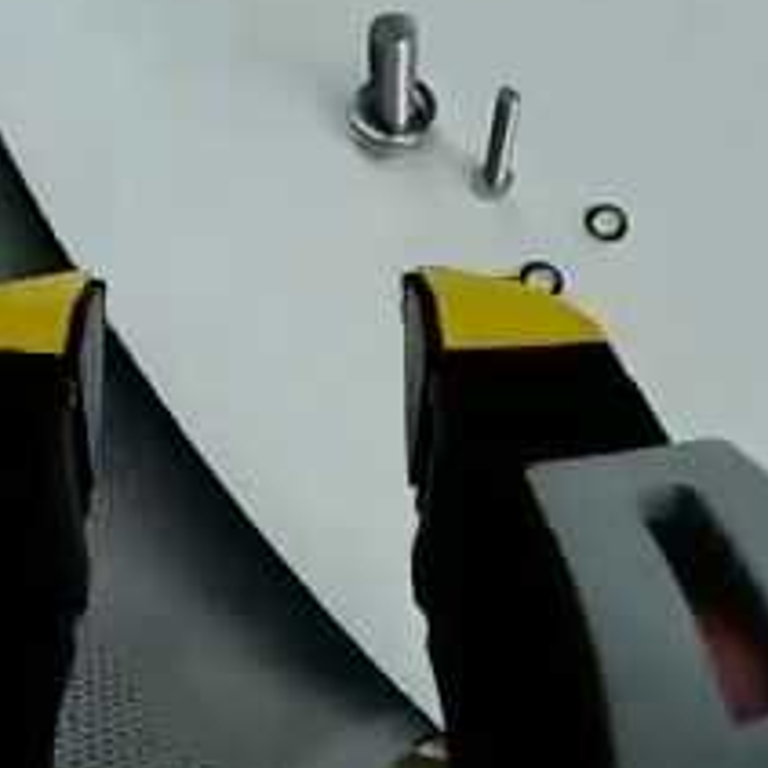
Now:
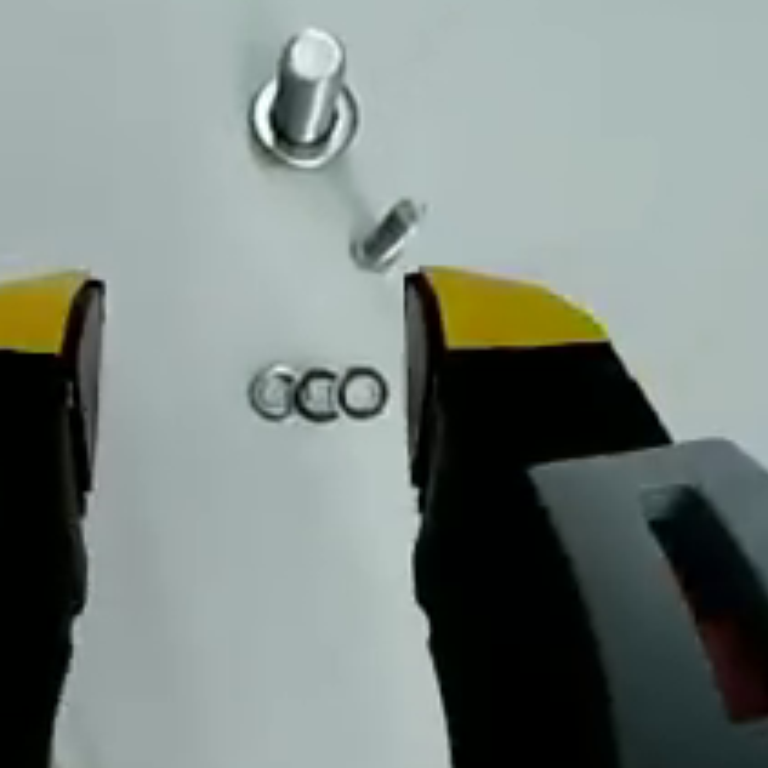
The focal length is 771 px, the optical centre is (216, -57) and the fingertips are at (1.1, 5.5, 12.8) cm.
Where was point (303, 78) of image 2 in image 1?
[391, 54]
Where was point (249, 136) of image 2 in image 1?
[349, 133]
